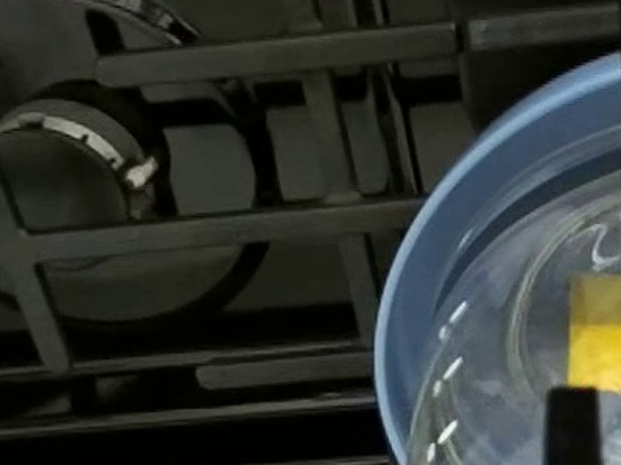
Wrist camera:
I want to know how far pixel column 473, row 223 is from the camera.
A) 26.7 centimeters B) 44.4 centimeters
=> A)
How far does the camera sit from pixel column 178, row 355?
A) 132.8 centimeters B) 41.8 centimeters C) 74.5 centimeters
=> B)
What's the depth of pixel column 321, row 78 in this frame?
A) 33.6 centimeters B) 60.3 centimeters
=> A)
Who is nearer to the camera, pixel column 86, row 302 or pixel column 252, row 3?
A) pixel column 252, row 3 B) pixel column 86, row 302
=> A)
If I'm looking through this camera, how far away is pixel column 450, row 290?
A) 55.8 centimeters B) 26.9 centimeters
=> B)
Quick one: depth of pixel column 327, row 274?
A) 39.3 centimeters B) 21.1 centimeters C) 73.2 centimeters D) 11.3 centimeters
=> A)
